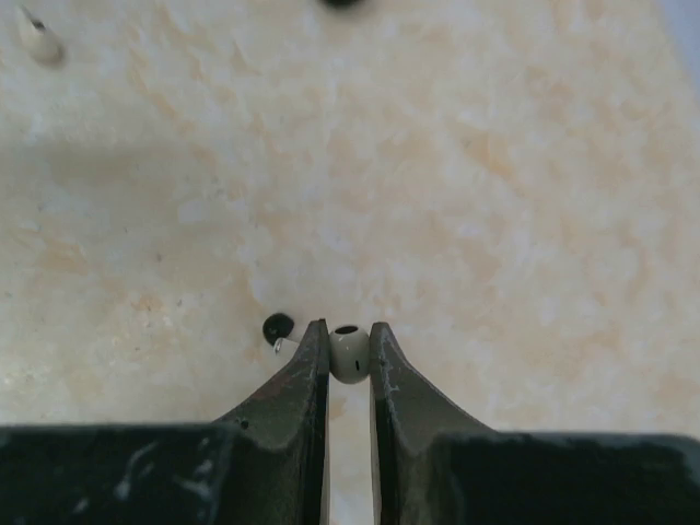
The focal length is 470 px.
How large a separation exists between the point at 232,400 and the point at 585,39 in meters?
0.399

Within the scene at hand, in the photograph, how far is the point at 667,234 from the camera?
37.9cm

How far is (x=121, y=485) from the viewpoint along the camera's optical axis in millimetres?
32

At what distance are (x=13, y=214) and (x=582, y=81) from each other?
407mm

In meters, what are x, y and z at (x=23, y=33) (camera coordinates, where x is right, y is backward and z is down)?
(-0.175, -0.259, -0.123)

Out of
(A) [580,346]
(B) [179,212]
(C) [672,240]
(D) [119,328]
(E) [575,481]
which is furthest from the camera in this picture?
(C) [672,240]

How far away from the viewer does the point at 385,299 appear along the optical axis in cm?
29.3

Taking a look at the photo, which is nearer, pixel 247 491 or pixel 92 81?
pixel 247 491

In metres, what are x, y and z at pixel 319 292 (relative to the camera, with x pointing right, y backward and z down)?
(-0.018, -0.281, 0.018)

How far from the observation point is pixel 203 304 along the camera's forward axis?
0.855 feet

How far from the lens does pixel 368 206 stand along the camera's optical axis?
11.88 inches

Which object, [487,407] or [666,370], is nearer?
[487,407]

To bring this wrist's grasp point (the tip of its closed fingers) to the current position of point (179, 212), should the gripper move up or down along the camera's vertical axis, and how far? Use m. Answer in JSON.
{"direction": "up", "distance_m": 0.049}

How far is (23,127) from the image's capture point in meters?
0.251

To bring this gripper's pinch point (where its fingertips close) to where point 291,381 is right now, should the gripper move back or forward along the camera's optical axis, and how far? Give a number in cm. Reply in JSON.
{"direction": "back", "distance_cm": 5.3}

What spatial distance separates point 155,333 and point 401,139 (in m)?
0.194

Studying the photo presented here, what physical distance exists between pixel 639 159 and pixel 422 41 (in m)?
0.209

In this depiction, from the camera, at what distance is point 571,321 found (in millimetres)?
332

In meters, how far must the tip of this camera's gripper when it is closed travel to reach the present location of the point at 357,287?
0.140

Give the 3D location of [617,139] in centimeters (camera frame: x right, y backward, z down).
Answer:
(22.2, -38.2, -10.2)

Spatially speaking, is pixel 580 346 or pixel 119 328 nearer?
pixel 119 328

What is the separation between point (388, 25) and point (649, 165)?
24.7 centimetres

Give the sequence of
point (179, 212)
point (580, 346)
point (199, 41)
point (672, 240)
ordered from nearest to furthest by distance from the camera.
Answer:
1. point (179, 212)
2. point (199, 41)
3. point (580, 346)
4. point (672, 240)

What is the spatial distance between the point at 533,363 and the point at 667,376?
126 millimetres

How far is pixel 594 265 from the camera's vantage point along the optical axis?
1.144 feet

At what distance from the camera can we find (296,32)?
1.019 ft

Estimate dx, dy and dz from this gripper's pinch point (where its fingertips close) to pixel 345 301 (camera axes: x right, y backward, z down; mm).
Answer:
(-4, -136, 2)
